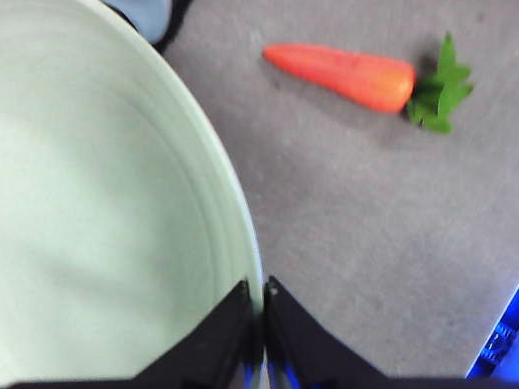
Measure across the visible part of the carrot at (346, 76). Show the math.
Real size ≈ 13.0 cm
Edge pixels: (269, 61), (412, 90)
Size in pixels = √((412 - 269)² + (90 - 61)²) = 146 px
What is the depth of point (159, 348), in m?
0.171
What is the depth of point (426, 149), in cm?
37.5
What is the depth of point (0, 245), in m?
0.193
